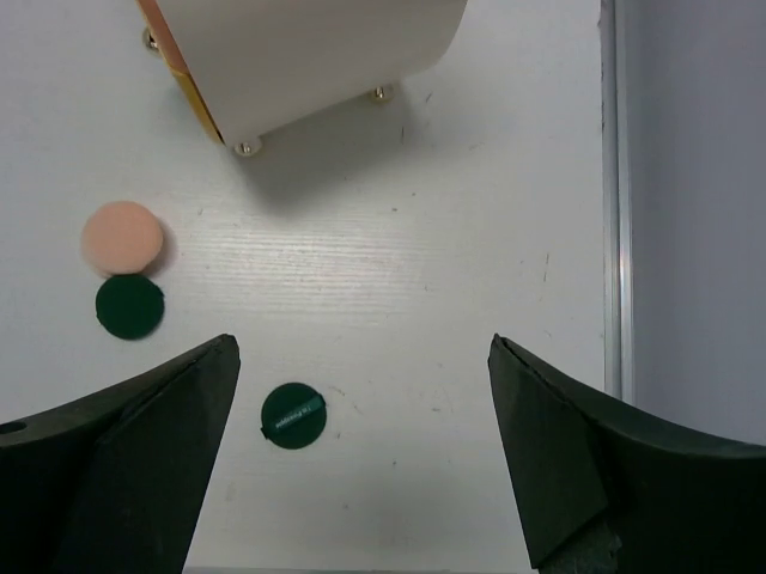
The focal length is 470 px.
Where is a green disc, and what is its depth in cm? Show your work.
Position in the image: (128, 301)
Endpoints: (96, 307), (163, 307)
Span in the image = 163 - 96 = 67 px
Physical span ≈ 5.2 cm
Distance from the camera = focal length × physical span / span in the image = 470 × 5.2 / 67 = 36.5 cm
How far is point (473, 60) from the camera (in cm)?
43.3
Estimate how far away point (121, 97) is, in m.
0.401
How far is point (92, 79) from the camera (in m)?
0.401
